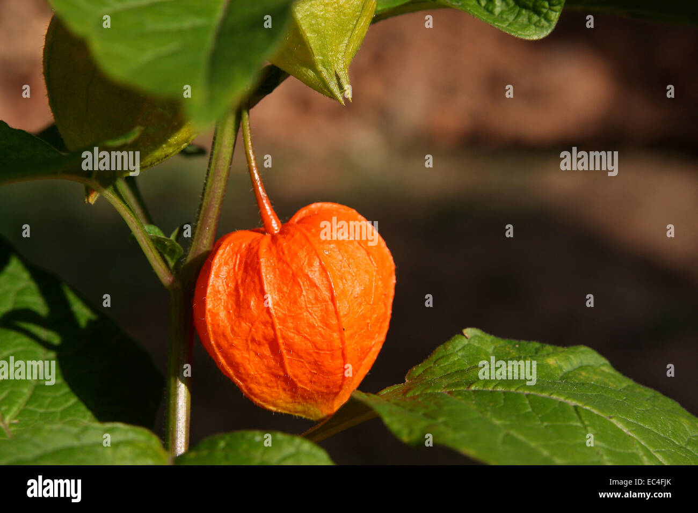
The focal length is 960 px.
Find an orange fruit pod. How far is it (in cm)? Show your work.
Pixel: (296, 306)
Endpoints: (248, 119), (283, 410)
Size in pixels = sqrt((283 - 248)**2 + (410 - 119)**2) = 293 px
Physical size ~ 7.4 cm
Depth = focal length * physical size / size in pixels = 960 * 7.4 / 293 = 24.2 cm
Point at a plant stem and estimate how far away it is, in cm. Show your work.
Pixel: (188, 286)
Endpoints: (171, 454), (230, 113)
Size in pixels = sqrt((230 - 171)**2 + (454 - 113)**2) = 346 px
Physical size ~ 9.1 cm
Depth = focal length * physical size / size in pixels = 960 * 9.1 / 346 = 25.2 cm
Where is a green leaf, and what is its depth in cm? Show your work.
Pixel: (255, 450)
Endpoints: (176, 459), (323, 450)
Size in pixels = sqrt((323 - 176)**2 + (459 - 450)**2) = 147 px
Physical size ~ 3.2 cm
Depth = focal length * physical size / size in pixels = 960 * 3.2 / 147 = 20.9 cm
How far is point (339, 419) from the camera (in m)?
0.257
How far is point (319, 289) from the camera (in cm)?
23.8
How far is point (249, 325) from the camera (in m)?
0.236
